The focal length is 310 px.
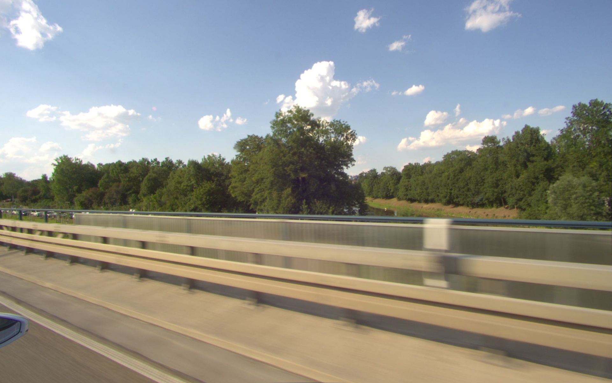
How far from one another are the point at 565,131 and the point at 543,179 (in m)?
13.2

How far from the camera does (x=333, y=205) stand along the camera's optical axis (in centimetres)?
4622

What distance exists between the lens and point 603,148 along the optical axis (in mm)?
72645

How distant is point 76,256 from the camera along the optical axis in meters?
6.86

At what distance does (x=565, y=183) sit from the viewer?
62809mm

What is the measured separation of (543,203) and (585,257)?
87.9 meters

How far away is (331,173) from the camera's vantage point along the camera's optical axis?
52.4m

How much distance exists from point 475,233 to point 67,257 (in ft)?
28.5

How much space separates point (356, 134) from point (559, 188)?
143ft

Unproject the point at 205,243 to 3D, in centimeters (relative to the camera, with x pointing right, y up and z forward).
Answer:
(-144, -71, 444)

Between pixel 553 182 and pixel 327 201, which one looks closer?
pixel 327 201

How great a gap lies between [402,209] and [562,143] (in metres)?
72.4

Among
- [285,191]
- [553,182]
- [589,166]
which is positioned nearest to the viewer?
[285,191]

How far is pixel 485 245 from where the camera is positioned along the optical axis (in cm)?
348

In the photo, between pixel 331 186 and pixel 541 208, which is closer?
pixel 331 186

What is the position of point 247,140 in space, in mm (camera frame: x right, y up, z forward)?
(-11317, 9555, 60899)

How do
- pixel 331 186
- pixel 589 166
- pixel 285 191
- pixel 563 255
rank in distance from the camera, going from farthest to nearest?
pixel 589 166
pixel 331 186
pixel 285 191
pixel 563 255

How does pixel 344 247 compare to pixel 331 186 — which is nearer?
pixel 344 247

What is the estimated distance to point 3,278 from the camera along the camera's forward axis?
20.6 ft

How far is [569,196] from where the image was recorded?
62976 millimetres

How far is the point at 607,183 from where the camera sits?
64.4 meters

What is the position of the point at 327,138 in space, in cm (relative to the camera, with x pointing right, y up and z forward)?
(468, 1146, 7011)

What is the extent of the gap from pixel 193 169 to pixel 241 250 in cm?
7166
